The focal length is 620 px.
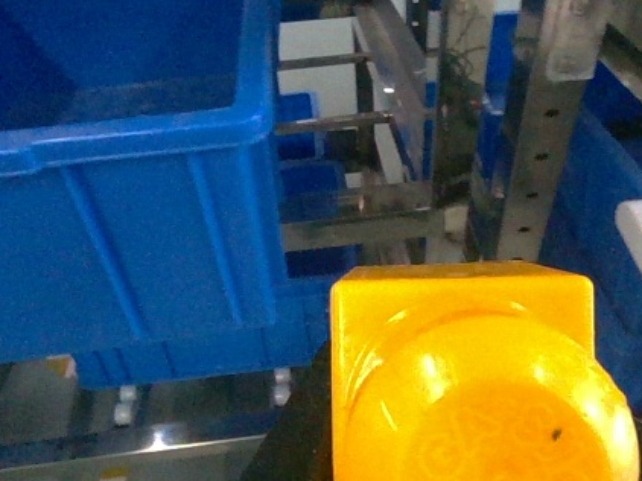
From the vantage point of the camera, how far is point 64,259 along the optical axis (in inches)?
13.63

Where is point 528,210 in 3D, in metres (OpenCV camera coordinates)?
(0.191, -0.028, 0.551)

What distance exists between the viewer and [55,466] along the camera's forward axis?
0.87m

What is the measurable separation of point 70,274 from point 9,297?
3.1 centimetres

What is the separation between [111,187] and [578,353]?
31.0 cm

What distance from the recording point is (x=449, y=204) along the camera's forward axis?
2.051 ft

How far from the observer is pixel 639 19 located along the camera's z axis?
41.6 cm

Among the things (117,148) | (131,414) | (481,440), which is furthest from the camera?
(131,414)

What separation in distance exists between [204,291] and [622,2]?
36.9 cm

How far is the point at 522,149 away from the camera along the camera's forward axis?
1.658 ft

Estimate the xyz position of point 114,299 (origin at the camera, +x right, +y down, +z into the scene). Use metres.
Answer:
(-0.122, 0.035, 0.379)

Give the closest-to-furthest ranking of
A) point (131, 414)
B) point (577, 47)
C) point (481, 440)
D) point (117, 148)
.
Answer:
point (481, 440) → point (117, 148) → point (577, 47) → point (131, 414)

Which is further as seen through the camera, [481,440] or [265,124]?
[265,124]

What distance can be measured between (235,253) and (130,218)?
0.205 feet

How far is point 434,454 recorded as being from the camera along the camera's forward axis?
0.06 meters

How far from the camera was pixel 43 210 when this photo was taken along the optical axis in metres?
0.33

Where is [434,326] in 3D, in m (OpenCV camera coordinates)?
(0.013, 0.009, 0.067)

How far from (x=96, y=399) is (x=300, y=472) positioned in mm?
984

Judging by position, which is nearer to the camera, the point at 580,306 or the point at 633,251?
the point at 580,306

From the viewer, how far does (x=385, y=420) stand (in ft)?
0.21

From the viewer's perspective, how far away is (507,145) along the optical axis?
0.52 metres

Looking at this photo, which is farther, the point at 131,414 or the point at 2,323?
the point at 131,414
